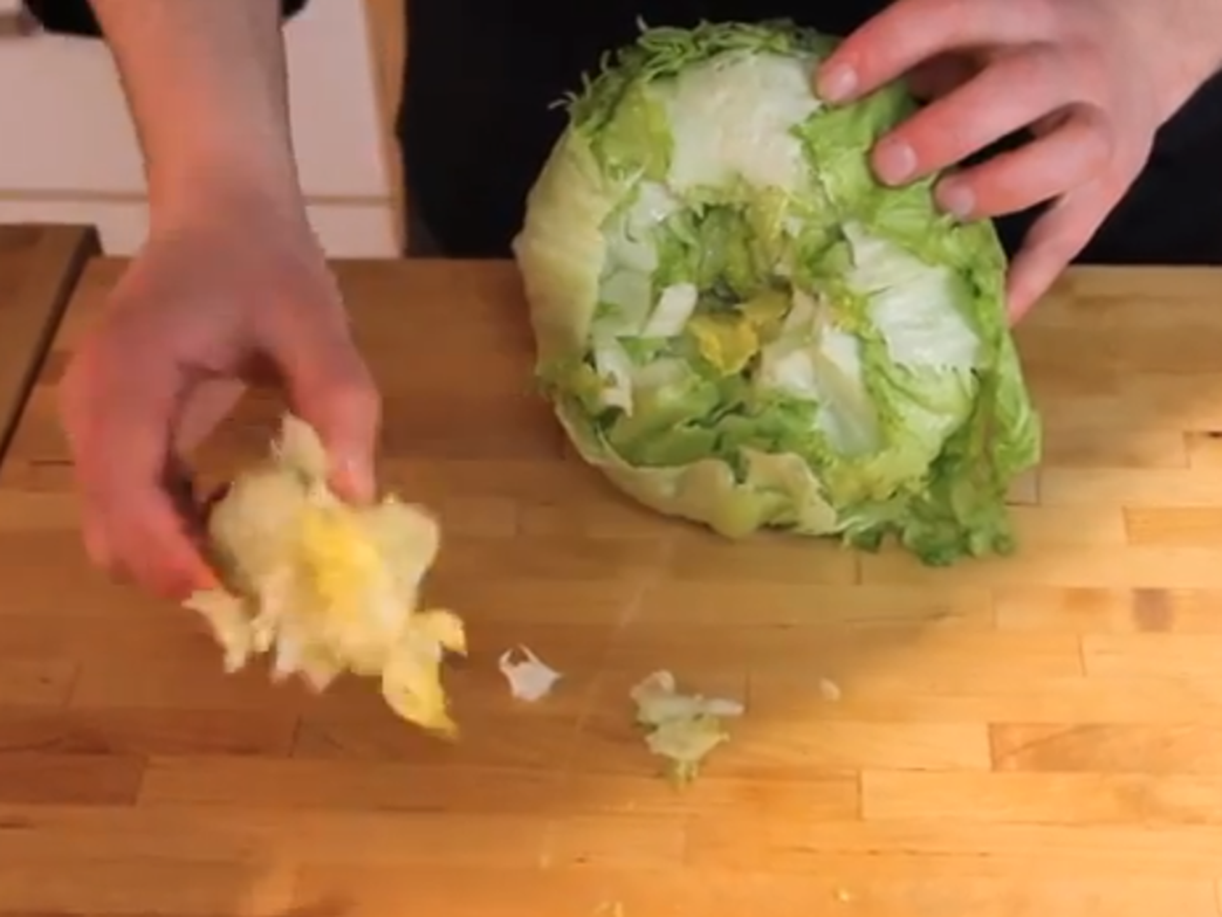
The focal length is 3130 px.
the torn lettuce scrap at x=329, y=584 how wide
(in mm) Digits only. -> 80
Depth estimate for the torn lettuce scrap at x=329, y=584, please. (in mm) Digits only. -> 1026
